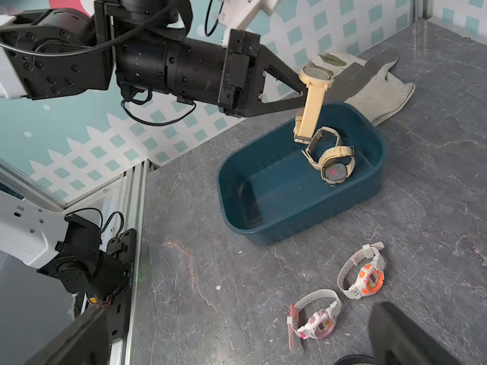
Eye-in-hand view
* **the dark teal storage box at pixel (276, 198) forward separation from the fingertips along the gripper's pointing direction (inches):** 13
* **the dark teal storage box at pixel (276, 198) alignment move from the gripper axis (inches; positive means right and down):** 2, 6
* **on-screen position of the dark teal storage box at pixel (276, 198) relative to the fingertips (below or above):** above
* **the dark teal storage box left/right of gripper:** right
